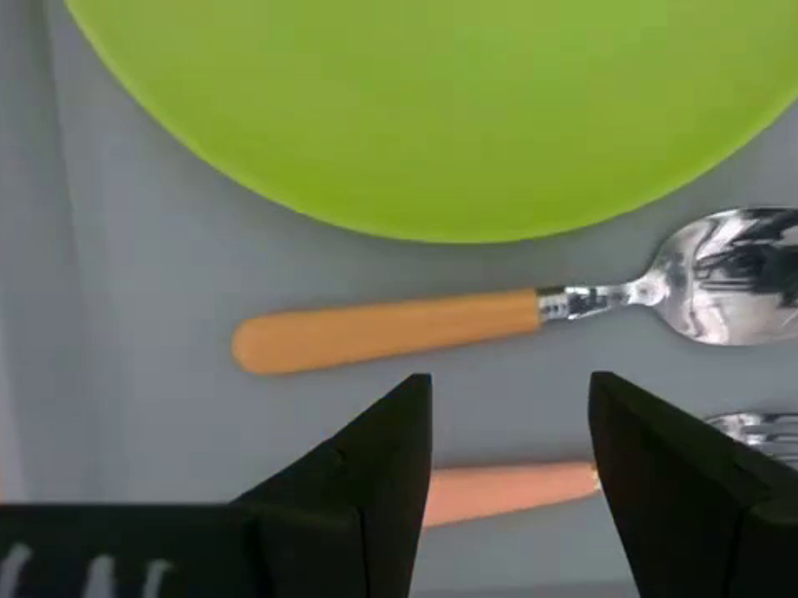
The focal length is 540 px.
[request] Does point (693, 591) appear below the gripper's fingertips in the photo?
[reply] yes
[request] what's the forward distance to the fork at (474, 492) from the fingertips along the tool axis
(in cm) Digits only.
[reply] 4.1
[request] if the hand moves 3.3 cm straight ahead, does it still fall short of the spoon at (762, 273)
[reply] yes
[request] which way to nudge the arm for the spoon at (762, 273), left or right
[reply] right
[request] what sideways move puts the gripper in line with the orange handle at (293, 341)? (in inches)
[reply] 2.4 left
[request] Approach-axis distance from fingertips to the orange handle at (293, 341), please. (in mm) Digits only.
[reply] 56
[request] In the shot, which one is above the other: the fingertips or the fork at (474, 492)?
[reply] the fingertips
